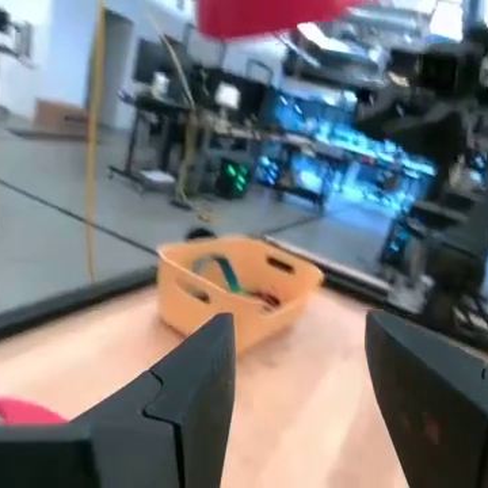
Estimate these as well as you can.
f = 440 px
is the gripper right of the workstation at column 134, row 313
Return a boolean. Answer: true
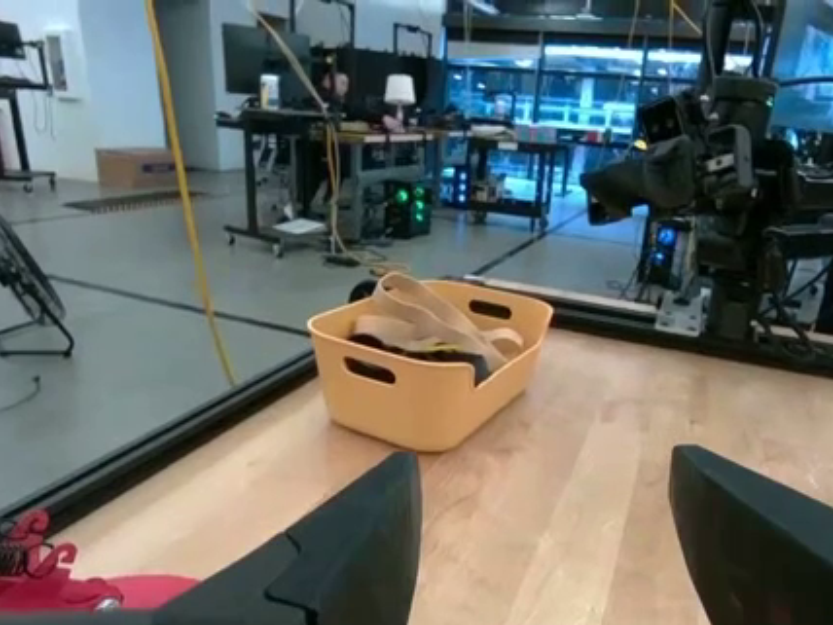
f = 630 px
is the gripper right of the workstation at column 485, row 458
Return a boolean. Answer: true
